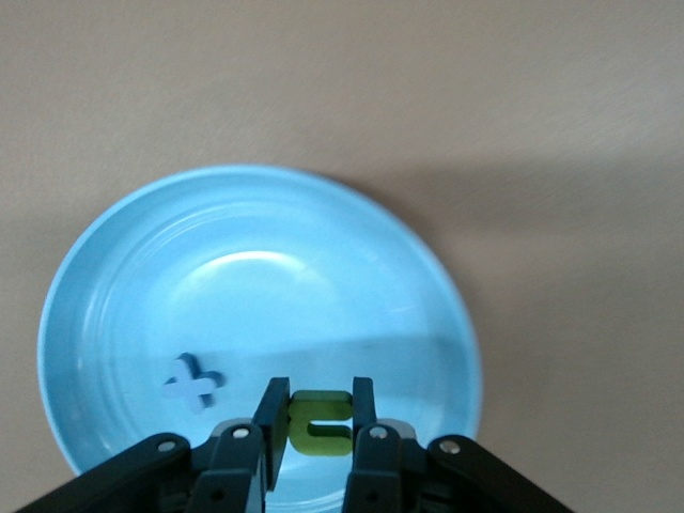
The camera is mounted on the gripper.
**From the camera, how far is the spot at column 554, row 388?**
about 0.203 m

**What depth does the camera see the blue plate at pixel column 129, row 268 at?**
about 0.195 m

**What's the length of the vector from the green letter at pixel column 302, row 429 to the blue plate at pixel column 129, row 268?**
about 0.113 m

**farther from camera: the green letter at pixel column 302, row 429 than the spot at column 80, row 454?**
nope

